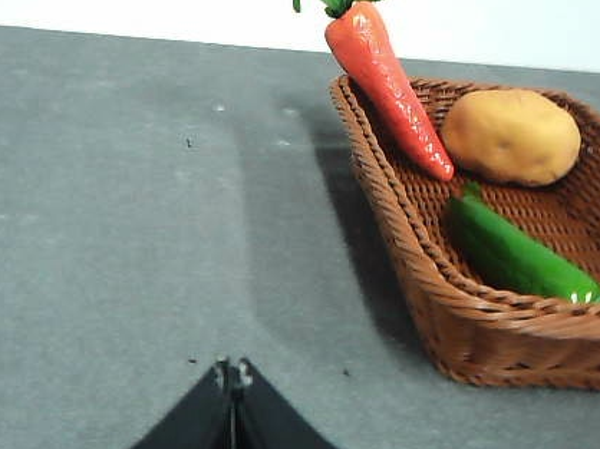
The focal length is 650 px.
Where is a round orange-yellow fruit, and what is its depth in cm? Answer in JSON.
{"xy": [508, 135], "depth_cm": 44.1}
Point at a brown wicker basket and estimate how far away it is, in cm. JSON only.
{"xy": [508, 326], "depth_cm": 25.3}
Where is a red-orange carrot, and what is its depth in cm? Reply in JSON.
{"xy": [388, 83], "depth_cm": 45.8}
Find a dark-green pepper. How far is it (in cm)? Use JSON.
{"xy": [517, 254], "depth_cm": 33.6}
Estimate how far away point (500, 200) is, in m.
0.45
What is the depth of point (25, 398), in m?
0.27
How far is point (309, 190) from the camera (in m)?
0.46
